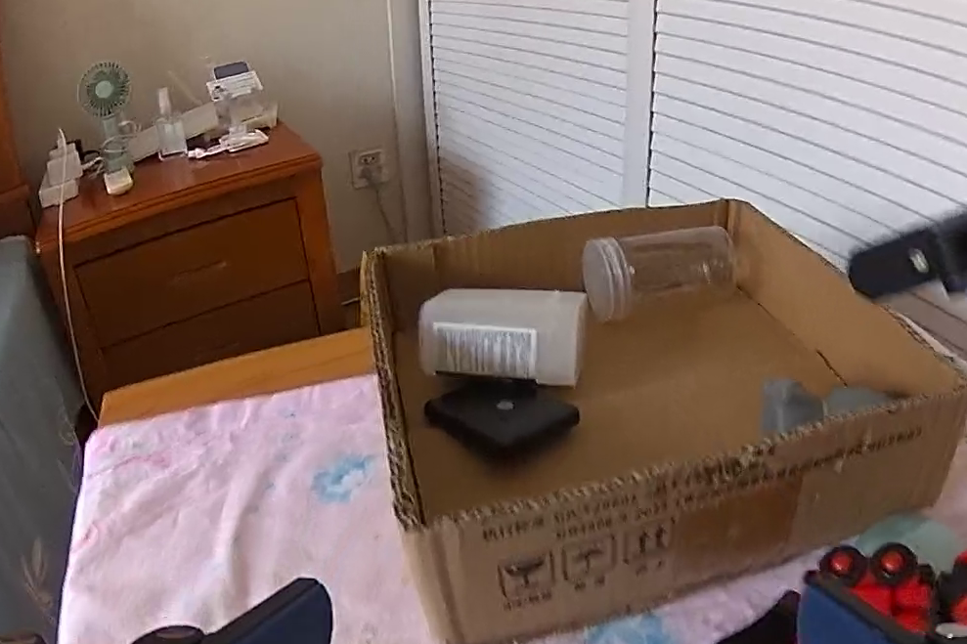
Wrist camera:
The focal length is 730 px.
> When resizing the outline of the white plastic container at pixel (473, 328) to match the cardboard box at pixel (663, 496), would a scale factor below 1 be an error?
yes
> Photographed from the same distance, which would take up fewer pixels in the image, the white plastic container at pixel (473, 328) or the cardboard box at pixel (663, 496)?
the white plastic container
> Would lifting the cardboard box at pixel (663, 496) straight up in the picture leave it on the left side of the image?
no
